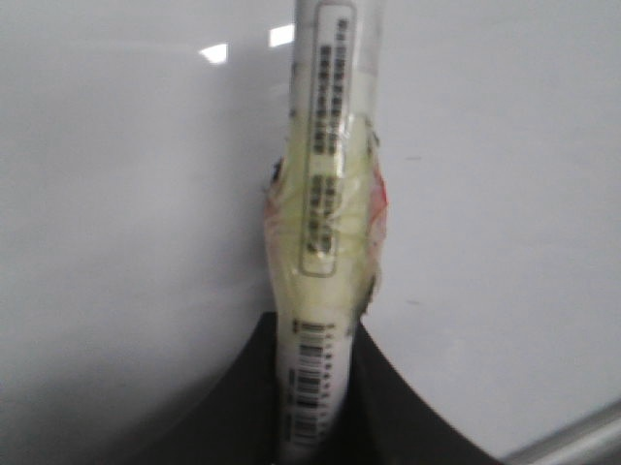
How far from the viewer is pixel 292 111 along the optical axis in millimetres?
78

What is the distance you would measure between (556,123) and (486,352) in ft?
0.259

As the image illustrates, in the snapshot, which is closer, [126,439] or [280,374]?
[280,374]

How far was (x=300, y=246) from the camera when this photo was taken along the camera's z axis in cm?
7.8

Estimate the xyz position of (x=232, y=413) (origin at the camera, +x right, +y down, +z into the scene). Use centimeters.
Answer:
(-1.2, 3.0, 7.3)

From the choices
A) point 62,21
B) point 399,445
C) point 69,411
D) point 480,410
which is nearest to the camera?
point 399,445

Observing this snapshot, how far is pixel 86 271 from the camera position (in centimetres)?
12.0

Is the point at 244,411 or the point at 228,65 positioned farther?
the point at 228,65

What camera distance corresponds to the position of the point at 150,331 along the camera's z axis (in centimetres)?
12.9

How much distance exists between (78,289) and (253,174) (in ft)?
0.172

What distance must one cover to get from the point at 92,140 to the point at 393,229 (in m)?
0.085

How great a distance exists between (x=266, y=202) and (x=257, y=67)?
5.1cm

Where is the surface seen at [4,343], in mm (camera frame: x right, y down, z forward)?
(-76, 32, 119)

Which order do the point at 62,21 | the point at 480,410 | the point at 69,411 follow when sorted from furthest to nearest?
1. the point at 480,410
2. the point at 69,411
3. the point at 62,21

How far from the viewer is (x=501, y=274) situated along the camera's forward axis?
6.26 inches

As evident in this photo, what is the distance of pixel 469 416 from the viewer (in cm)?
17.0

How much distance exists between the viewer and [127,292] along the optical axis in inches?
4.90

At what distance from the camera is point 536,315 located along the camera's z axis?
0.550 feet

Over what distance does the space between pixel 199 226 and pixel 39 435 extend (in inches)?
2.73

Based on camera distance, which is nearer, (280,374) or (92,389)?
(280,374)

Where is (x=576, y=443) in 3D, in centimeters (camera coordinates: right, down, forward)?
(10.3, 8.9, 18.7)

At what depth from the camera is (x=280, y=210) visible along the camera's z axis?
3.16 inches

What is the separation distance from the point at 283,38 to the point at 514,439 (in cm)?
16.4
